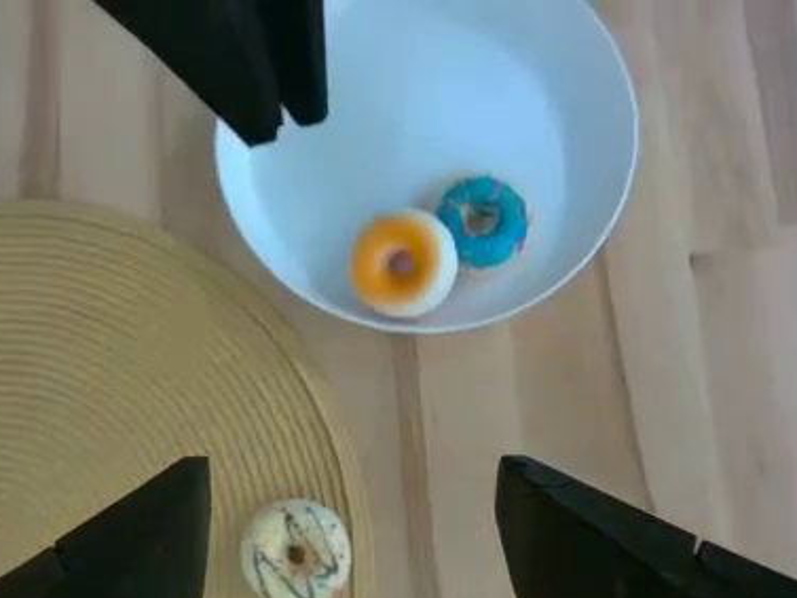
Q1. Tracing a straight line with your finger from the small blue donut seen at (483, 210) toward the white drizzled donut seen at (294, 546), do you move right or left?
A1. left

Q2. If the robot's leftward approach in the camera view was meant to end in line with the small blue donut seen at (483, 210), which error did it make, stopped short or overshot?
A2. overshot

Q3. If detections are sorted by top-left-origin y in descending order, which comes first, the white drizzled donut seen at (294, 546) or the small blue donut seen at (483, 210)?
A3. the white drizzled donut

Q4. When a scanner sweeps this picture from top to bottom, does it reach the white drizzled donut seen at (294, 546) earlier than the small blue donut seen at (483, 210)?
A4. no

